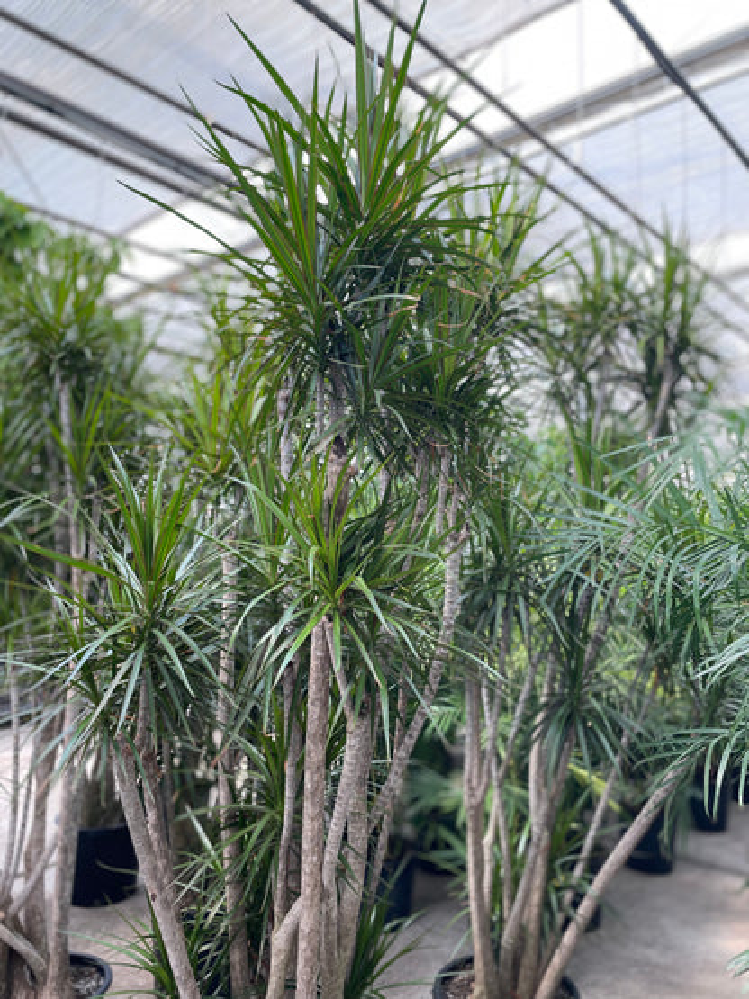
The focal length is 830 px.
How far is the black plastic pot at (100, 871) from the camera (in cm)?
331.8
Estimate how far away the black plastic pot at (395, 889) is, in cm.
343.0
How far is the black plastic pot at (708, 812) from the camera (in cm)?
486.3
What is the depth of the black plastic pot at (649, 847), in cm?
415.6
